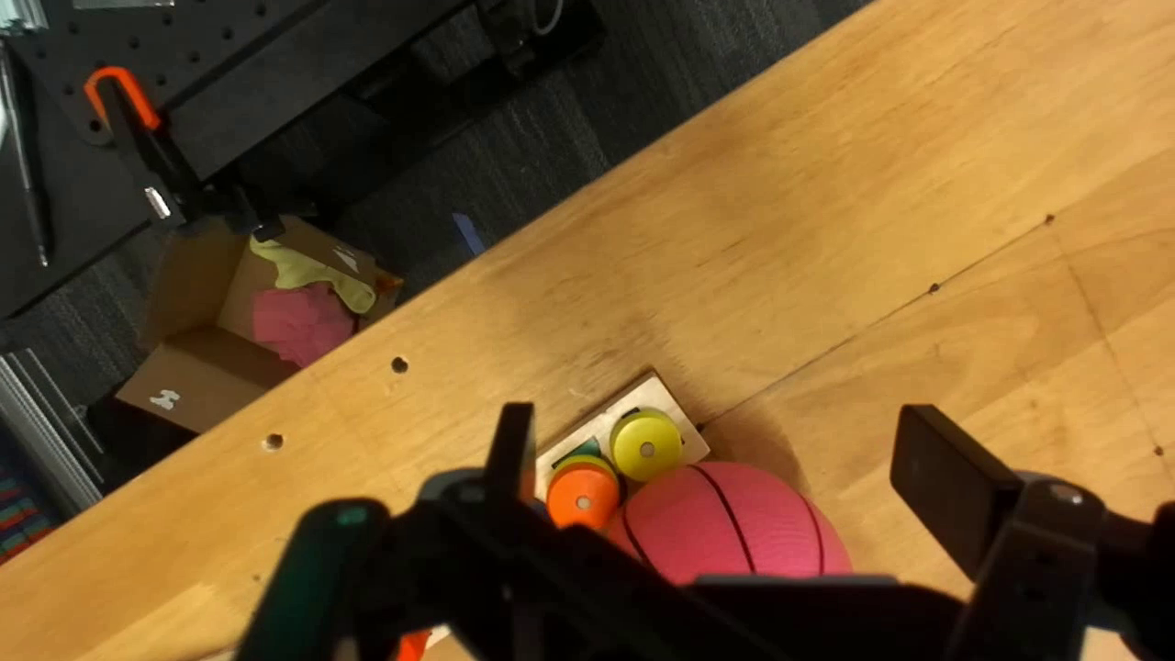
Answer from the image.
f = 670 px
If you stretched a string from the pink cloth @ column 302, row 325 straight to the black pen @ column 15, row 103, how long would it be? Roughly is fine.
Around 80 cm
